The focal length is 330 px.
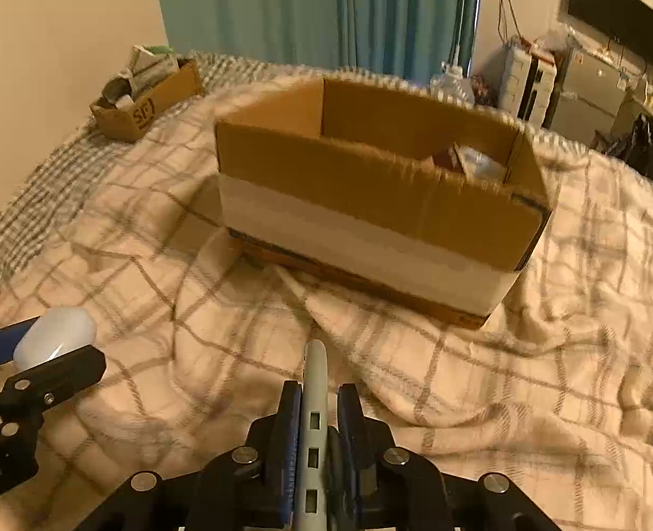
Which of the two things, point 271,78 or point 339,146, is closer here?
point 339,146

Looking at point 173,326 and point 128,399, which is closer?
point 128,399

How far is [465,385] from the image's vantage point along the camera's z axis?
194 mm

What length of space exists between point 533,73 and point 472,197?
6.147 ft

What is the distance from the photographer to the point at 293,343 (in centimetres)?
22.3

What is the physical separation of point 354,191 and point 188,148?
276 millimetres

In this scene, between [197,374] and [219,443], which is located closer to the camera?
[219,443]

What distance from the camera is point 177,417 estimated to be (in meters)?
0.184

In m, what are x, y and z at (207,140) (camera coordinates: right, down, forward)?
(-0.143, -0.157, 0.367)

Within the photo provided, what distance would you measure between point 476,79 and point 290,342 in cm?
212.1

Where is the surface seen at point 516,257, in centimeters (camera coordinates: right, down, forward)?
(11.0, -0.8, 16.9)

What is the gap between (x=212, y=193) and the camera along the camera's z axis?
301mm

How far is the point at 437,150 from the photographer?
0.318 meters

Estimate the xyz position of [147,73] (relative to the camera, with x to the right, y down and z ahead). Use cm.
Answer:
(-33.5, -38.2, 48.6)

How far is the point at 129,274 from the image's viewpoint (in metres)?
0.240

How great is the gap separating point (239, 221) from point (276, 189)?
0.168 feet

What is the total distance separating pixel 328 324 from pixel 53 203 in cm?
55.0

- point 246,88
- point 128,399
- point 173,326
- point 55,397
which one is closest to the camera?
point 55,397

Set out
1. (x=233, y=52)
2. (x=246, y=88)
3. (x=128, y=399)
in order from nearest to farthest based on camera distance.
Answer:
(x=128, y=399)
(x=246, y=88)
(x=233, y=52)

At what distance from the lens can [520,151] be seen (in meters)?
0.255

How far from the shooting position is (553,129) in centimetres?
148.9

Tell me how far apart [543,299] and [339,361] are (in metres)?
0.188

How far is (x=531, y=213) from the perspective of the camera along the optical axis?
5.86 inches
